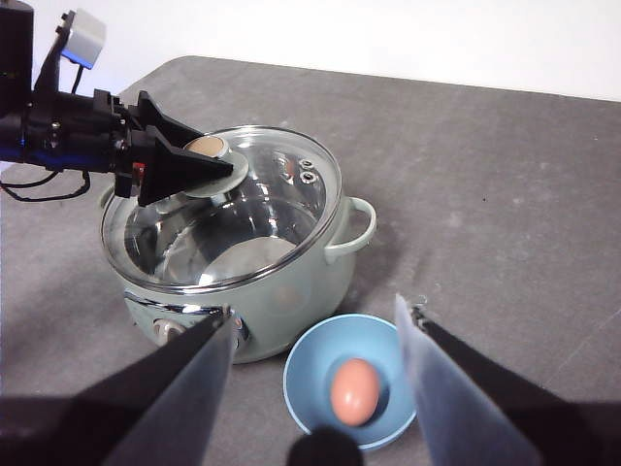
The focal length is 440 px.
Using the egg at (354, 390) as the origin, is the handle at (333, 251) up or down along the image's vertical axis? up
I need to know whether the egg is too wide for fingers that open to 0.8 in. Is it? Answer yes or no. yes
